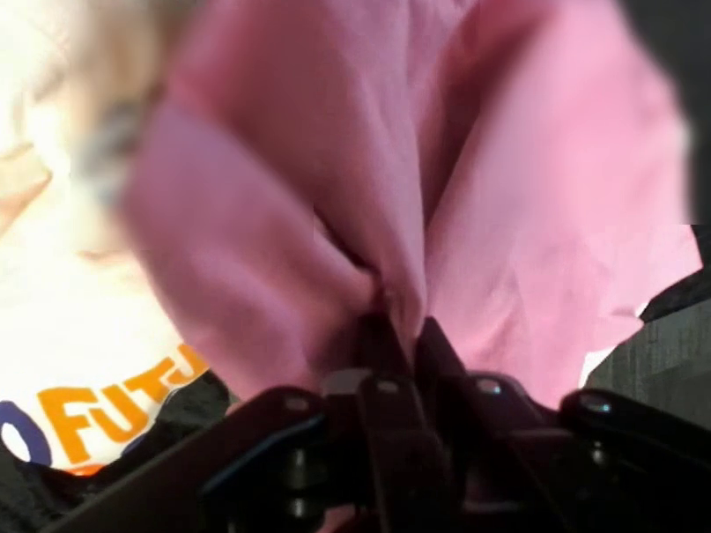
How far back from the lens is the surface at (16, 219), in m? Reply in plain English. It's about 0.193m away.
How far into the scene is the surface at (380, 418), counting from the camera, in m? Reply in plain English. The depth is 0.115m.
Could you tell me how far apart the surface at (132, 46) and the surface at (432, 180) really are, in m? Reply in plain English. 0.096m or so.
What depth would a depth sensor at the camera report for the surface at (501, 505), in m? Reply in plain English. Estimated at 0.105m.
